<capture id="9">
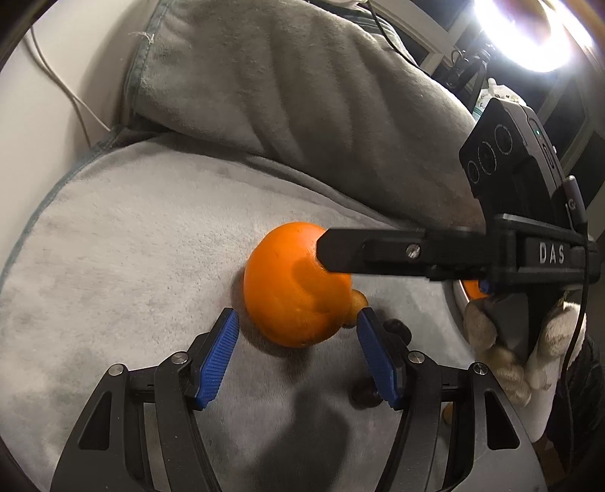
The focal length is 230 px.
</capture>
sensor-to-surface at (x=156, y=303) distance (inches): 4.5
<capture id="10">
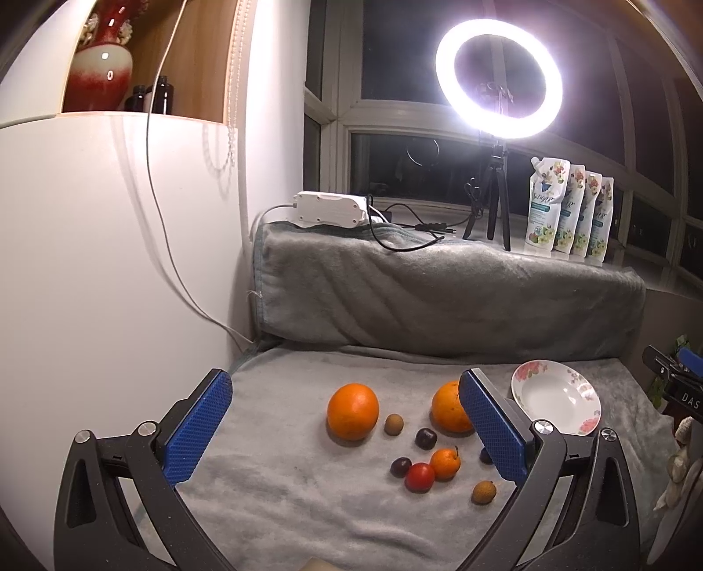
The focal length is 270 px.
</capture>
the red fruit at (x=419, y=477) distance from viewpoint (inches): 9.0
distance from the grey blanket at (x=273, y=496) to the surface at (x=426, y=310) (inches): 13.2
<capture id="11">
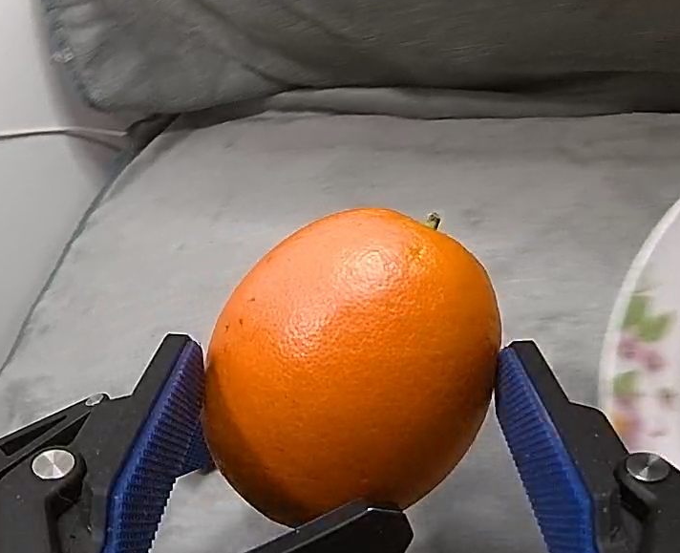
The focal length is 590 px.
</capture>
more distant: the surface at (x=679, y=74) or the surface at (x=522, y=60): surface at (x=522, y=60)
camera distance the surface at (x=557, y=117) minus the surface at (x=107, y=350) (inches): -3.8
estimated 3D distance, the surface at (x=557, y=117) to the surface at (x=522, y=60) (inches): 1.4
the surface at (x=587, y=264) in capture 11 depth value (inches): 8.7
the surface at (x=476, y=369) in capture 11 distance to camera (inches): 4.4
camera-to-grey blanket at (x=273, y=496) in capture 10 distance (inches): 8.6
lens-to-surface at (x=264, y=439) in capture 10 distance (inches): 11.5
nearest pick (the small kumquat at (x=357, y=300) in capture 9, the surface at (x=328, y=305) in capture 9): surface at (x=328, y=305) in capture 9
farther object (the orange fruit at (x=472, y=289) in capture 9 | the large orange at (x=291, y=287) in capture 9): orange fruit
